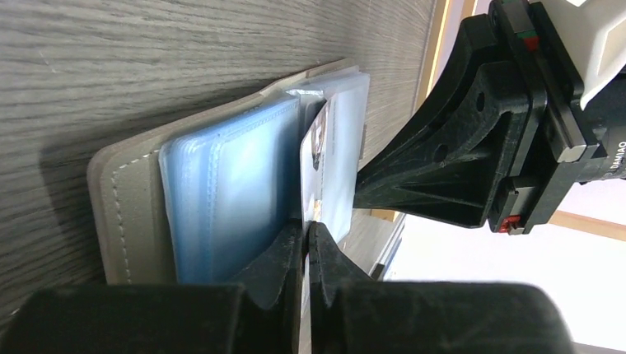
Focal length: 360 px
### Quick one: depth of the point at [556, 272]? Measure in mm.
584

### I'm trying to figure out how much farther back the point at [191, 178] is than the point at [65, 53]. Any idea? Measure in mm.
23

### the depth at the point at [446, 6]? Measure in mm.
401

